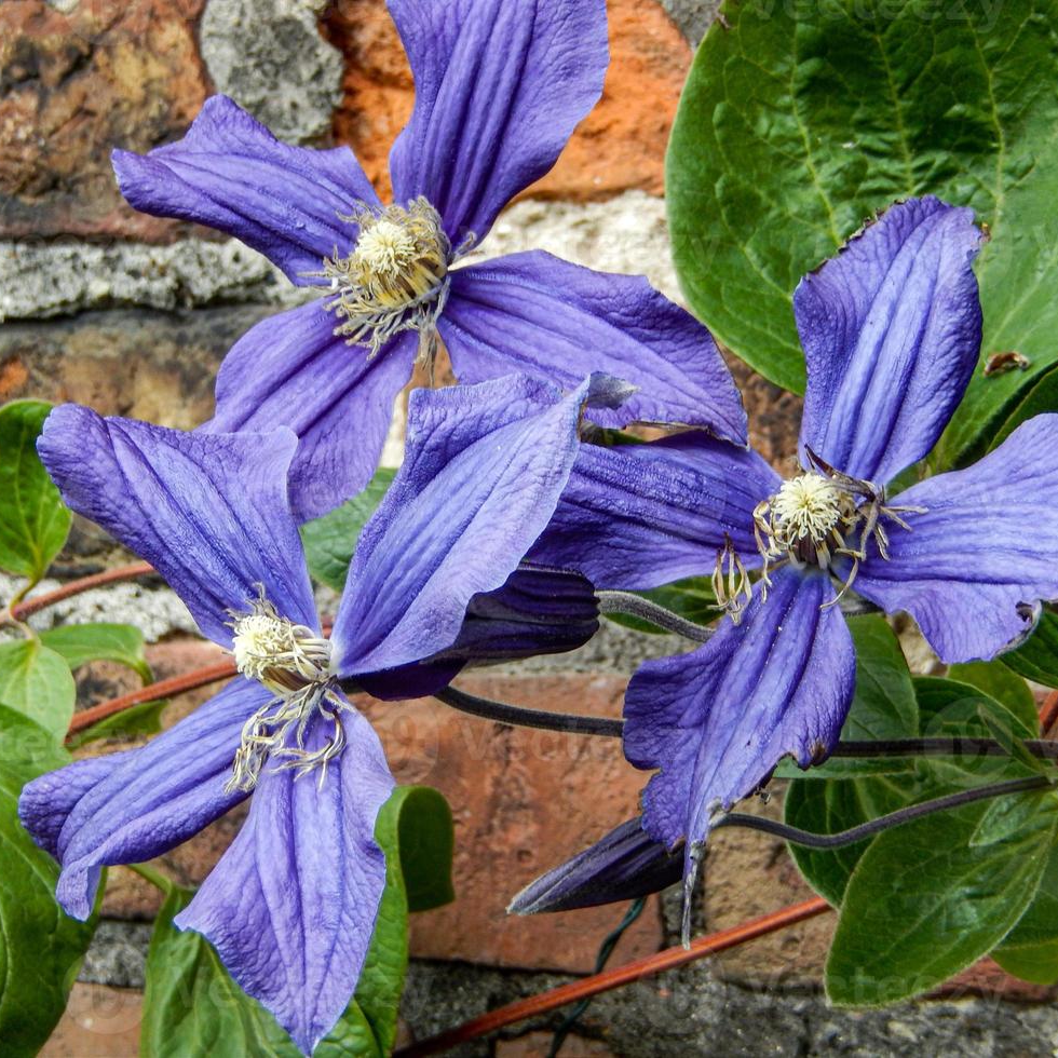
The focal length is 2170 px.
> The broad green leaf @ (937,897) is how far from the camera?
About 18.6 in.
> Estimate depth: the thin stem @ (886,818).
About 17.9 in.
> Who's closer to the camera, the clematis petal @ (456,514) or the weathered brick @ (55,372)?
The clematis petal.
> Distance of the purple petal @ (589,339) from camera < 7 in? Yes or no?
No.
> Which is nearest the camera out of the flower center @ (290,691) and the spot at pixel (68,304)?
The flower center @ (290,691).
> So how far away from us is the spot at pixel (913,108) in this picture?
About 17.8 in.
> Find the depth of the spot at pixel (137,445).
About 16.9 in.
